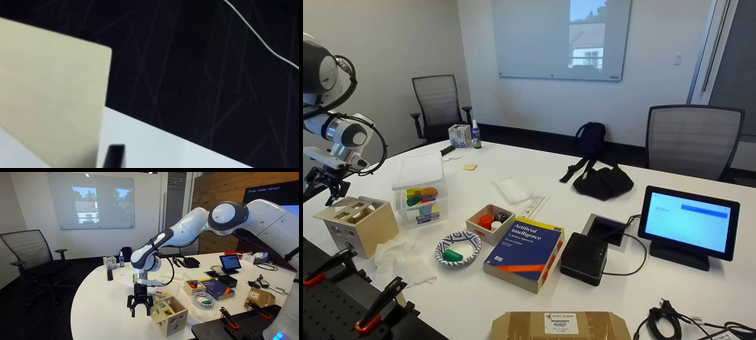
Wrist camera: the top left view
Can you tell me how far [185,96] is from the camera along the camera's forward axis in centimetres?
123.5

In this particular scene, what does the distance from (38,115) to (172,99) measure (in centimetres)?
106.8

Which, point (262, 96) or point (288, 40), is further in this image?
point (288, 40)

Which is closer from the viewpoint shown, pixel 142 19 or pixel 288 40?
pixel 142 19

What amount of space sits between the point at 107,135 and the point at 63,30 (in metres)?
0.93

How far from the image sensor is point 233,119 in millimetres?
1271

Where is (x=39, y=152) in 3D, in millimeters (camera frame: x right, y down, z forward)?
(-44, 28, 142)

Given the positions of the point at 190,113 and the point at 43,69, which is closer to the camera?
the point at 43,69

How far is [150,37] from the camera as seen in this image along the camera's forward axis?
1.28 meters

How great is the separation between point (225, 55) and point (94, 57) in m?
1.24

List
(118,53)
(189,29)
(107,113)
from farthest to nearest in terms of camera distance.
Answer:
1. (189,29)
2. (118,53)
3. (107,113)

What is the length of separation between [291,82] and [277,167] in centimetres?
37.5

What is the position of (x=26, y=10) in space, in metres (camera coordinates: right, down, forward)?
(-0.384, -0.226, 1.146)

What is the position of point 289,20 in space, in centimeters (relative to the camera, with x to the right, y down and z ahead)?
(60.9, -27.6, 158.5)

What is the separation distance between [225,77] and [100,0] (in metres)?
0.52

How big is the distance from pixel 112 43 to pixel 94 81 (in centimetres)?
105.9

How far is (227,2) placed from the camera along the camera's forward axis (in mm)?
1494

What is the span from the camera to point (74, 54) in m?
0.17

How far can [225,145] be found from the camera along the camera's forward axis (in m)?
1.22

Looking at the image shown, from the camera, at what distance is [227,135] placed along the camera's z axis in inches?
48.63

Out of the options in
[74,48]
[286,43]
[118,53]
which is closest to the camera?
[74,48]

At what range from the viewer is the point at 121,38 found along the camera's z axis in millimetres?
1231

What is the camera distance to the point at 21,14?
113.6cm
